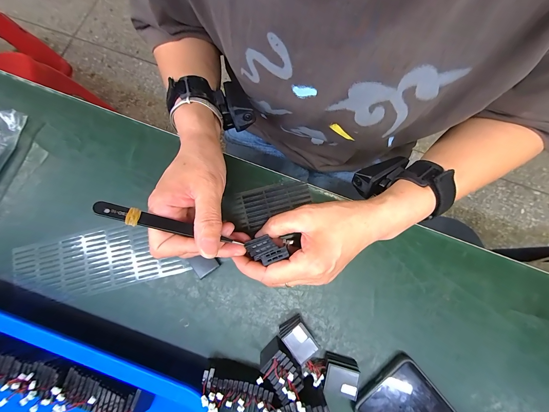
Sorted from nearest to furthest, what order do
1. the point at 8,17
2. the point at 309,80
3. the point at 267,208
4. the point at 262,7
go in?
the point at 262,7
the point at 309,80
the point at 267,208
the point at 8,17

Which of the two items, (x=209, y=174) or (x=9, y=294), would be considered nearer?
(x=209, y=174)

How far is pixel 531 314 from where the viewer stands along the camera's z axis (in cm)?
26.1

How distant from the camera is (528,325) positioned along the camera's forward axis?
25.8 cm

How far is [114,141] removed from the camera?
295 mm

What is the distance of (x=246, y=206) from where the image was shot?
0.284m

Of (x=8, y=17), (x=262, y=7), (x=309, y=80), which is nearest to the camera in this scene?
(x=262, y=7)

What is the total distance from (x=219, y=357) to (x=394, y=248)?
220 mm

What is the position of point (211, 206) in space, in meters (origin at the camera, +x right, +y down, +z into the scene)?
(-0.053, 0.001, 0.208)

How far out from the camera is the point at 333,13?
0.618 ft

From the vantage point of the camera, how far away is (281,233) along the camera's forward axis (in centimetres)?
23.9

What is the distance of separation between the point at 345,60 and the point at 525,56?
0.409 feet

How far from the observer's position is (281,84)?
0.262 metres

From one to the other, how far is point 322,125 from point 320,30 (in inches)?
4.29

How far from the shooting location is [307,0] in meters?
0.186

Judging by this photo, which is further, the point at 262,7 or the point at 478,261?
the point at 478,261

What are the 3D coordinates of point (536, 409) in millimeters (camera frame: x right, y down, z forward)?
(255, 198, 240)

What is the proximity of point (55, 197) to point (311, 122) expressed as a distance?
0.314 metres

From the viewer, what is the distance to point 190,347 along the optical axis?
259mm

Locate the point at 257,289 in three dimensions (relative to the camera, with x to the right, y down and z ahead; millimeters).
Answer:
(-19, 90, 268)

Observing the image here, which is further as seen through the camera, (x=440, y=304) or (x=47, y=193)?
(x=47, y=193)

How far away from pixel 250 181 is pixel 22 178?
267 mm

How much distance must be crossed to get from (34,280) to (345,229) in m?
0.333
